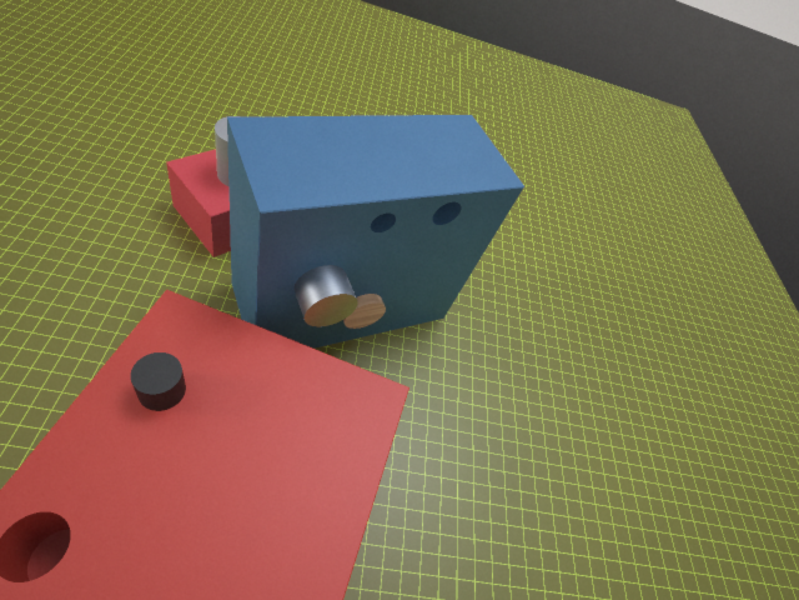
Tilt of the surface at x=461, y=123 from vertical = 90 degrees
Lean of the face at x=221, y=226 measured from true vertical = 0 degrees
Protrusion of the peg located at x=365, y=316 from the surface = 0.006 metres
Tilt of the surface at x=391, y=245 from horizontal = 90 degrees
